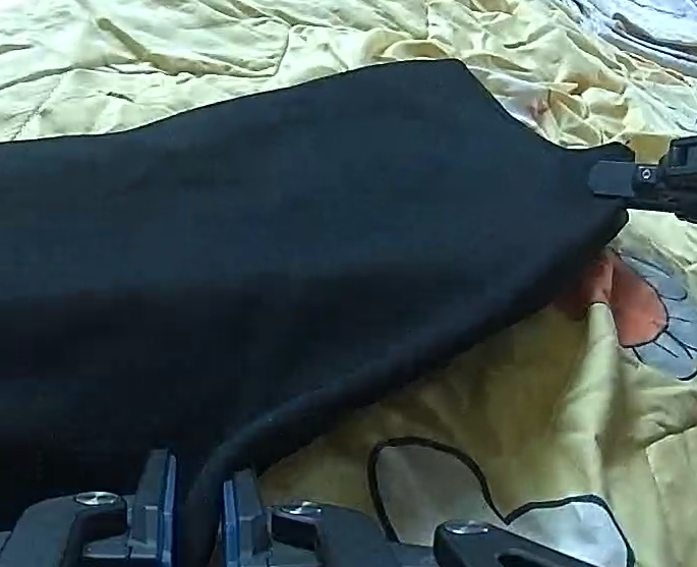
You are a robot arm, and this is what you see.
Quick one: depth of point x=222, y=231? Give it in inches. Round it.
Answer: 9 inches.
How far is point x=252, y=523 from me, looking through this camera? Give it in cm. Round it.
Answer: 11 centimetres.
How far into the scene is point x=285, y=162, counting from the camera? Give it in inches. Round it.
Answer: 11 inches.
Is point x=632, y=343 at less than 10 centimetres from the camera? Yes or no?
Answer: No.
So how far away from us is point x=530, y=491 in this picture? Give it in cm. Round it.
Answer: 21 centimetres.
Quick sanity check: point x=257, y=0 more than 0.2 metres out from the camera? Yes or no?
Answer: Yes.
